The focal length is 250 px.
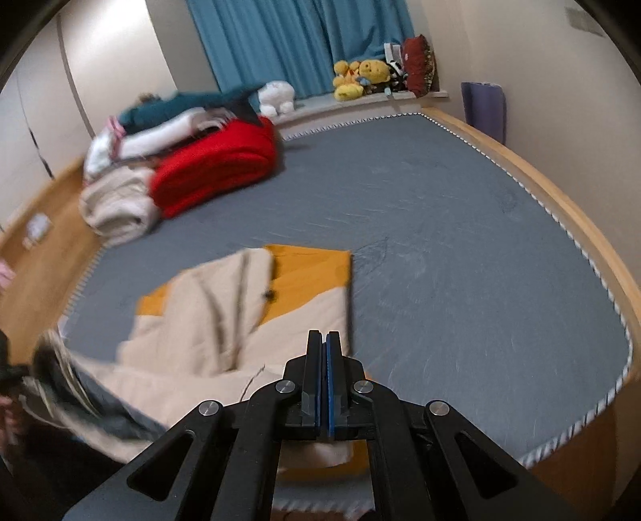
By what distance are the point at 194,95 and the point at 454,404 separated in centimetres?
138.2

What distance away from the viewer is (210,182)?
90.8 centimetres

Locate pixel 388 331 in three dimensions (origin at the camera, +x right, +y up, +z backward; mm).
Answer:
(110, -102, -396)

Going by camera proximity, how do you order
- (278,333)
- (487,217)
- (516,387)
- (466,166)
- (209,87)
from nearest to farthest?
(516,387)
(278,333)
(487,217)
(466,166)
(209,87)

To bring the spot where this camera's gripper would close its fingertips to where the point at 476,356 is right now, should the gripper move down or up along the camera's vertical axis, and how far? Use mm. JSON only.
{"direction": "down", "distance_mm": 98}

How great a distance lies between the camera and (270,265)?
53.5cm

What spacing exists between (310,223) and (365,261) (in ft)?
0.710

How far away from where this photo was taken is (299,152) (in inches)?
42.77

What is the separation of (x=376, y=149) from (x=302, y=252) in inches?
23.88

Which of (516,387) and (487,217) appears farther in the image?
(487,217)

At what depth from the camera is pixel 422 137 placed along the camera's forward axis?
89.3 centimetres

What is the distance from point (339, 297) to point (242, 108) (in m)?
0.946

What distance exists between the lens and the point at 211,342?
400 millimetres

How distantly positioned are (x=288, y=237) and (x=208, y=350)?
35.8 cm

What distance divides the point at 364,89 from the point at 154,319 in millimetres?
1484

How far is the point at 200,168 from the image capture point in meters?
0.828

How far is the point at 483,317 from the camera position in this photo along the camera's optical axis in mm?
354

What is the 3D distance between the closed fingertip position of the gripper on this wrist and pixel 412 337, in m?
0.296

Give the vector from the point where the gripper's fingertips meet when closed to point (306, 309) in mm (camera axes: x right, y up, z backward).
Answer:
(-29, -34, -304)

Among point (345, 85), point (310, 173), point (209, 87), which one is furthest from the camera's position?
point (209, 87)

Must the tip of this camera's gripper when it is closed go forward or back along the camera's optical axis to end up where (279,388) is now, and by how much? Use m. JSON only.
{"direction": "back", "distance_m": 0.051}

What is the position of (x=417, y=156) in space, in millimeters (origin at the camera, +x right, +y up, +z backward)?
(342, 407, -776)

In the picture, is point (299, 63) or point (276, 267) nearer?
point (276, 267)

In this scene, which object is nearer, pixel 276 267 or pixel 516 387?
pixel 516 387

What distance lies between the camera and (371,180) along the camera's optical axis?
0.726 meters

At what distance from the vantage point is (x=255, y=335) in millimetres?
426

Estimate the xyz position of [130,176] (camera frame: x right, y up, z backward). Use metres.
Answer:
(-0.915, 0.450, -0.854)
